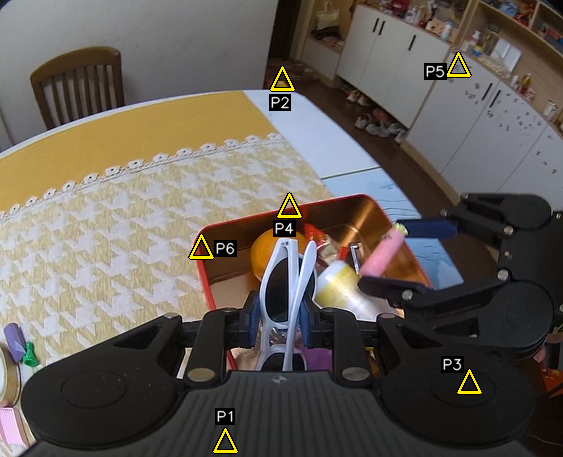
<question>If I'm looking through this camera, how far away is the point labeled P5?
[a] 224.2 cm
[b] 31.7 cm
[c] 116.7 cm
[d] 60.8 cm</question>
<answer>c</answer>
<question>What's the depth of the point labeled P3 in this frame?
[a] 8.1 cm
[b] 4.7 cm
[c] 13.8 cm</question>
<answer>b</answer>
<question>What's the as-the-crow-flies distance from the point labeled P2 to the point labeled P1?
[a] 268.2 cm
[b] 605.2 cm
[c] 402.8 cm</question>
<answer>a</answer>
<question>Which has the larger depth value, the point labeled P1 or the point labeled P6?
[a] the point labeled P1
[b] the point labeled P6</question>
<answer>b</answer>
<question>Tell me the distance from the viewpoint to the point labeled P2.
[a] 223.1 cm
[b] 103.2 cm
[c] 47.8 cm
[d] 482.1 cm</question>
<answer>a</answer>
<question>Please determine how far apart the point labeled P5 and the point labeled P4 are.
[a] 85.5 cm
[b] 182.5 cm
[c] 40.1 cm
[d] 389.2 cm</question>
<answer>b</answer>
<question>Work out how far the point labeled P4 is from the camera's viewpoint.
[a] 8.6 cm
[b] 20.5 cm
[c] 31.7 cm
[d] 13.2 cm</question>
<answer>c</answer>
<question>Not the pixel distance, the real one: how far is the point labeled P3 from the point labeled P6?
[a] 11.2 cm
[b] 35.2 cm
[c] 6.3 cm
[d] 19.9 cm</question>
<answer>d</answer>
